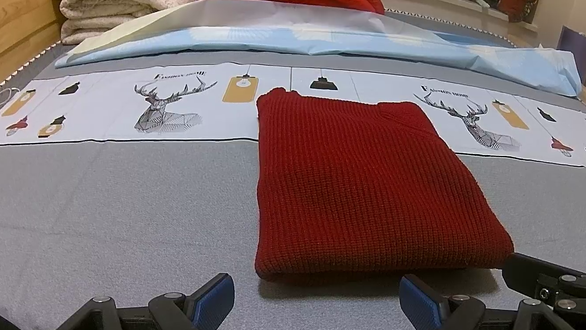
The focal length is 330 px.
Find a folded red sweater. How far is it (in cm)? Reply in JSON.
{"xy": [364, 187], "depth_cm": 31.6}
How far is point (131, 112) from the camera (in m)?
0.544
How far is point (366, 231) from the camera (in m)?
0.298
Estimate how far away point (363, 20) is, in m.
0.924
